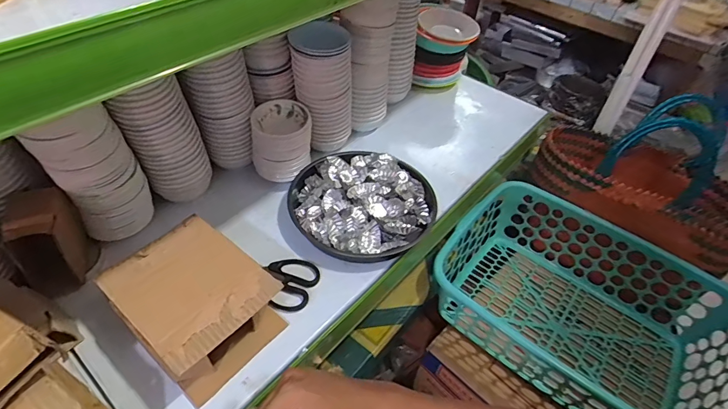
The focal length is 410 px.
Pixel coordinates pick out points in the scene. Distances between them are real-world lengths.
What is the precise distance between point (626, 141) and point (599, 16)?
1.608 metres

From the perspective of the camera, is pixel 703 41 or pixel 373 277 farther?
pixel 703 41

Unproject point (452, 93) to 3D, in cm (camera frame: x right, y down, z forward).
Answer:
(19.9, -25.0, 92.2)

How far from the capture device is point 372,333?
0.639 meters

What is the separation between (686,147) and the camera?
2.664 ft

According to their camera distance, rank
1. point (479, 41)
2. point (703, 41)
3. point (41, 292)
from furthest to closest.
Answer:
point (479, 41) → point (703, 41) → point (41, 292)

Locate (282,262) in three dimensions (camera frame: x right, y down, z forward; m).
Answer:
(-0.110, 0.078, 0.552)

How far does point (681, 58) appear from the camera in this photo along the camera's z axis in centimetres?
181.3

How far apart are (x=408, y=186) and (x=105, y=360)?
44.7cm

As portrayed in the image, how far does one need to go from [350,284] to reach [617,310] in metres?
0.575

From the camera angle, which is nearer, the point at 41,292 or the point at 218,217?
the point at 41,292

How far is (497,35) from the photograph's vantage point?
2.311m

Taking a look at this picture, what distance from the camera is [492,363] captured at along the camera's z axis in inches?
27.80

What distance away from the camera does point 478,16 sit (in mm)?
2412

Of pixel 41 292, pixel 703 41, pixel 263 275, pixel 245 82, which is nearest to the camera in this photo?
pixel 263 275

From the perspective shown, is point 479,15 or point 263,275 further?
point 479,15

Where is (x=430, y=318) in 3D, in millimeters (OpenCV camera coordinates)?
(163, 277, 1004)

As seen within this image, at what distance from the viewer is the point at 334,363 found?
606 millimetres

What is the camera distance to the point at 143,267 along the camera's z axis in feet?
1.478

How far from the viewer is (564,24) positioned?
204.4 centimetres

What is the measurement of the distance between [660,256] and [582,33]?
1.665 m

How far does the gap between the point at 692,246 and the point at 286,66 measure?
2.479 feet

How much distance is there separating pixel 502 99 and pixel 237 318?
734 mm
